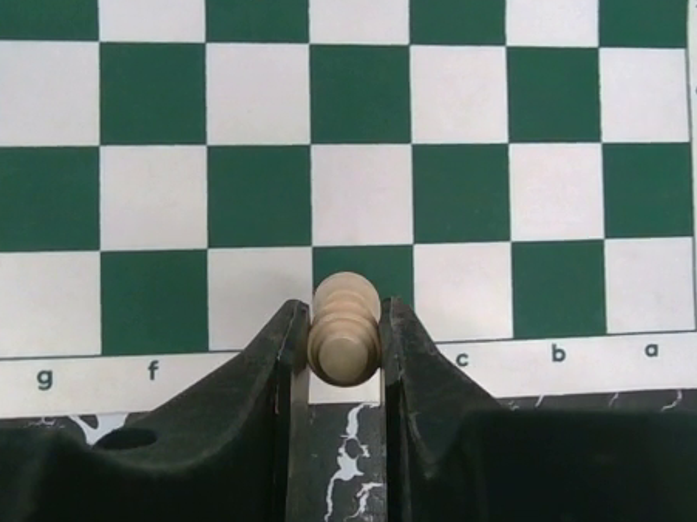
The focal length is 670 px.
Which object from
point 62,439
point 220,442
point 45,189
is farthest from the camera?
point 45,189

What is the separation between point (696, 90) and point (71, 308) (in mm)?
247

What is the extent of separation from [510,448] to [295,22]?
9.10 inches

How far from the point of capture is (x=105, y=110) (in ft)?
0.78

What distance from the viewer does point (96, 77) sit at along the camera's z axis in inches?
9.33

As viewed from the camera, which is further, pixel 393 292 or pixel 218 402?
pixel 393 292

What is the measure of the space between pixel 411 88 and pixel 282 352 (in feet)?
0.52

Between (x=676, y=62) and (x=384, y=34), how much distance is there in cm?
11.5

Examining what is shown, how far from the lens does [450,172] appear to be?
0.807 ft

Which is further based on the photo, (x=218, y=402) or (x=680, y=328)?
(x=680, y=328)

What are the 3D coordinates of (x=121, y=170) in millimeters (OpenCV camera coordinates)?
(-80, -32, 238)

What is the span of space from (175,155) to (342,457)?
124 millimetres

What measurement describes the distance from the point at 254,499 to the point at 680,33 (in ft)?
0.84

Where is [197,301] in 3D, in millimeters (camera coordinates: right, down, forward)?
(-53, 14, 241)

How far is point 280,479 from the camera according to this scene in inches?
3.32

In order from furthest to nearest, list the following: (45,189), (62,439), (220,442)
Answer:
(45,189) → (220,442) → (62,439)

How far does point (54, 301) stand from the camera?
0.24m

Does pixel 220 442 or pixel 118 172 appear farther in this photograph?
pixel 118 172

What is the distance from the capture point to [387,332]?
127mm

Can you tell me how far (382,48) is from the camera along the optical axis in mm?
244

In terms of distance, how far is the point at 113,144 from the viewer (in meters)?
0.24

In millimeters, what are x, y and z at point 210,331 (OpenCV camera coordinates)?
(-48, 25, 241)

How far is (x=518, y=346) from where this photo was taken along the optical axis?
24.9 cm
